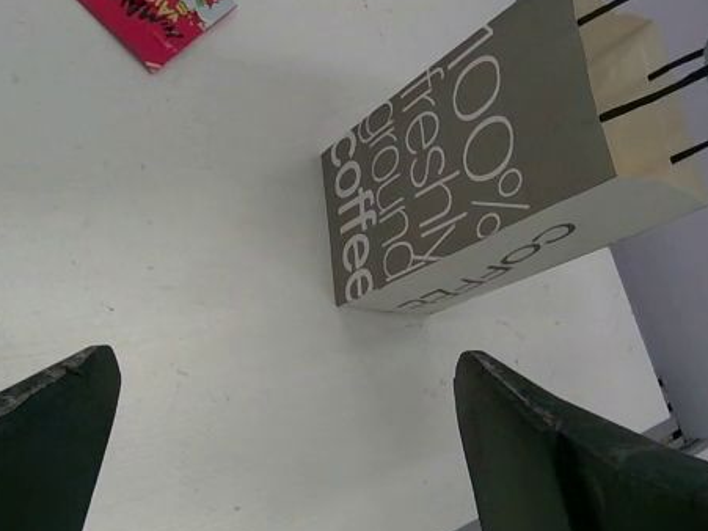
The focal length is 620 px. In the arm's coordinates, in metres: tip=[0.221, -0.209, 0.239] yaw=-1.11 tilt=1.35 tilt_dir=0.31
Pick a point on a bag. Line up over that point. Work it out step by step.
Bag: at (517, 161)
Where the gripper would land: (48, 467)
Offset right in the image ~ 0.169 m
Offset up in the image ~ 0.153 m
Image right, in the arm's axes = (cos(yaw), sin(yaw)) = (cos(-1.11), sin(-1.11)) = (0.445, -0.896)
Image up, in the arm's axes = (-sin(yaw), cos(yaw)) = (0.896, 0.445)
Move = offset right * image right + offset up * image up = 0.169 * (0.445, -0.896) + 0.153 * (0.896, 0.445) = (0.212, -0.083) m
Goal = tip + move = (0.221, -0.209) + (0.212, -0.083) = (0.433, -0.292) m
Distance to move = sqrt(0.212**2 + (-0.083)**2) = 0.228 m
Lined up before the move (within 0.02 m)? 0.228 >= 0.02, so no
